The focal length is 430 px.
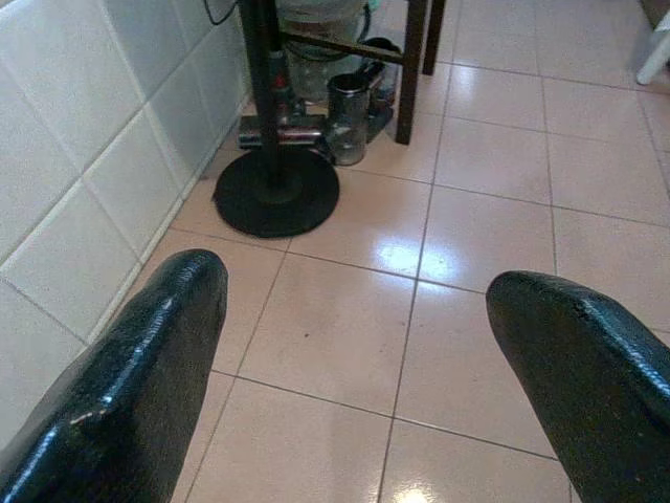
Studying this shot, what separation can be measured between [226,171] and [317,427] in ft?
2.047

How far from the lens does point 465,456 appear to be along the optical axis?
68.9 cm

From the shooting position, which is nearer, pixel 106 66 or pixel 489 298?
pixel 489 298

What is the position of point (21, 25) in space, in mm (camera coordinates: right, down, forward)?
(-381, -273, 520)

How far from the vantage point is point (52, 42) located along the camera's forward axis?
0.563 meters

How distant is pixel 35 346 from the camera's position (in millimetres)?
636

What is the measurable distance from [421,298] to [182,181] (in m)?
0.567

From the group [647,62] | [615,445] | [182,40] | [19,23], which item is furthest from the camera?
[647,62]

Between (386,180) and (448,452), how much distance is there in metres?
0.608

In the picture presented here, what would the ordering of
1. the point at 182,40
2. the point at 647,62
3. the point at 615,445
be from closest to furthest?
the point at 615,445
the point at 182,40
the point at 647,62

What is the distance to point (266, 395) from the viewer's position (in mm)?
744

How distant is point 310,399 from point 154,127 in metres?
0.575

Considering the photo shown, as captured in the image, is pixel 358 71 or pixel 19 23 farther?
pixel 358 71

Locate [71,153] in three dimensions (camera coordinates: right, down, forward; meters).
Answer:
(-0.393, -0.146, 0.633)

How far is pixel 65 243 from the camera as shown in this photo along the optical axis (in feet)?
2.155

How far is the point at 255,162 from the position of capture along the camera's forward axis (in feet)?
3.451

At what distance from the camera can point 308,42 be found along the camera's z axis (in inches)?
39.61

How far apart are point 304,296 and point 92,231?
1.265 feet

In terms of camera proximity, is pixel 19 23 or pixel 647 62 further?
pixel 647 62

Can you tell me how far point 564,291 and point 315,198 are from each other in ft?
3.017

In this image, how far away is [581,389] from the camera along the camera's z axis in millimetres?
71

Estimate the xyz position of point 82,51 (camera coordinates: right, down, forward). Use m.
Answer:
(-0.364, -0.286, 0.611)

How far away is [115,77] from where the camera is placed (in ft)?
2.247
